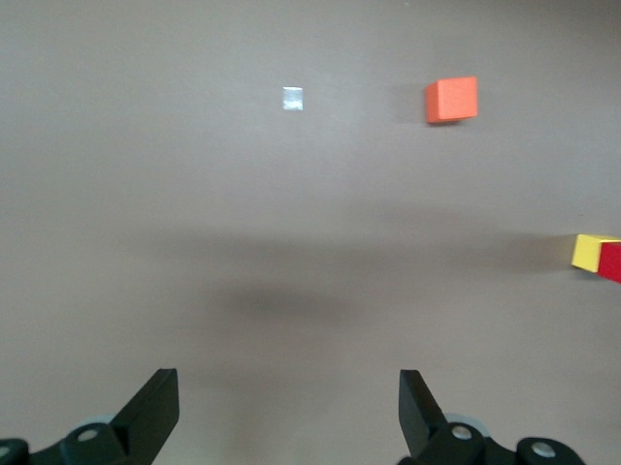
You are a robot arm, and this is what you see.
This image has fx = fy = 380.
Report the depth value at the surface at (291, 404). [millimeters] Just the number.
598

depth from camera for the surface at (589, 139)
[millimeters] Just the number.
546

What distance is the surface at (400, 405) from the camera at, in millimeters? Just the number.
154

Give the depth of the surface at (287, 345) relative to the camera. [millimeters] Just the number.
578

Depth of the surface at (231, 146) from the viewer, in millimeters? Just the number.
516

